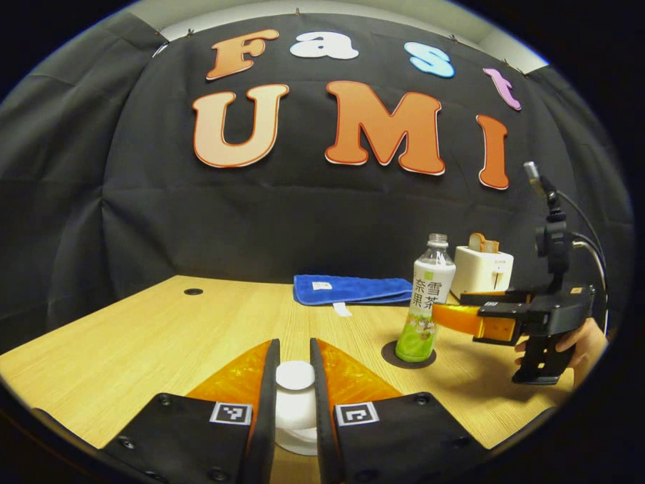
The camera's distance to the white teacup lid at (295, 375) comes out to 10.3 centimetres.
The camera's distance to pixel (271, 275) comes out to 67.5 centimetres.
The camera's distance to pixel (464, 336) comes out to 34.8 centimetres.
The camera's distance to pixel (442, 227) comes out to 59.9 centimetres.
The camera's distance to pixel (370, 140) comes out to 57.8 centimetres.
